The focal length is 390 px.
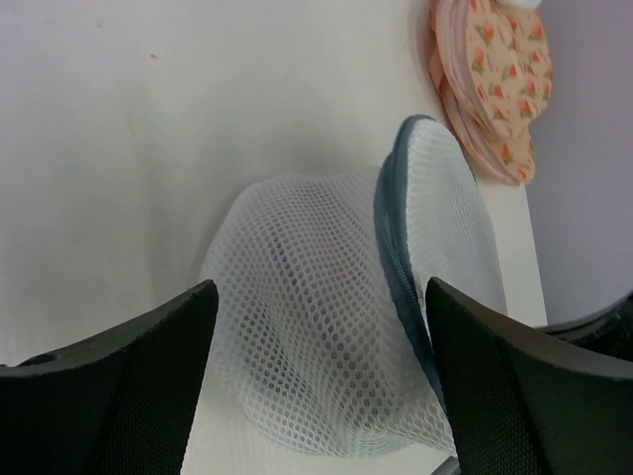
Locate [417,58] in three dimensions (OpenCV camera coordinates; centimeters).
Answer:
(10.6, -20.0, 42.7)

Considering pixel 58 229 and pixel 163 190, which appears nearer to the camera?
pixel 58 229

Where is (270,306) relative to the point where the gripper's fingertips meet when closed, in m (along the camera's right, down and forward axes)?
(-0.023, 0.013, 0.034)

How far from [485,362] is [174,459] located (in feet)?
0.289

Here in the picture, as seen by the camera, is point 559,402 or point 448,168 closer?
point 559,402

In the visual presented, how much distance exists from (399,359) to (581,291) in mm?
606

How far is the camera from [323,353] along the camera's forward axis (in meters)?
0.161

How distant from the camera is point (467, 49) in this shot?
396mm

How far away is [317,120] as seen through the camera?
12.15 inches

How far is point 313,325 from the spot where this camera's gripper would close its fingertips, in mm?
25

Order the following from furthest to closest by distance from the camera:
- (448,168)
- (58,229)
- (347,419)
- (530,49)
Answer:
(530,49) → (448,168) → (58,229) → (347,419)

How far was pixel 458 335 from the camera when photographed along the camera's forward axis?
113 millimetres

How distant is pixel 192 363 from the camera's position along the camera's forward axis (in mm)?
121

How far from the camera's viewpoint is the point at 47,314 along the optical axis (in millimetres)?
175

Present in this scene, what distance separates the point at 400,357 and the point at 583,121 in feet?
2.041

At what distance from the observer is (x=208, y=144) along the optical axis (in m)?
0.240

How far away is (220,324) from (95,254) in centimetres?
7.1

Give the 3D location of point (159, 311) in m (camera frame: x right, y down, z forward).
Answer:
(-0.046, 0.021, 0.110)

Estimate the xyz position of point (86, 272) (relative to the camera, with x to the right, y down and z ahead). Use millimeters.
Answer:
(-115, 16, 188)

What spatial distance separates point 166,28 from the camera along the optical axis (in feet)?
0.757

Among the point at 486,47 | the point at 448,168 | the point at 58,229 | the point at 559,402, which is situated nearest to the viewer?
the point at 559,402

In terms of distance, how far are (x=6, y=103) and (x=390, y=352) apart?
0.201 meters

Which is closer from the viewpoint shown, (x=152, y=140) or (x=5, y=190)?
(x=5, y=190)

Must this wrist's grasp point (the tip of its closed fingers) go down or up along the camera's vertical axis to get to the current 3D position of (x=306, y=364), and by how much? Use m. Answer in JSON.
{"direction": "down", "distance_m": 0.036}

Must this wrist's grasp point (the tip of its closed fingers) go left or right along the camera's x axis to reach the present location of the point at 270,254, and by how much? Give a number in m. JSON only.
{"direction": "left", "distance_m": 0.023}

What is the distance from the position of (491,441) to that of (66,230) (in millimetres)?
195

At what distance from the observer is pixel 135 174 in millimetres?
209
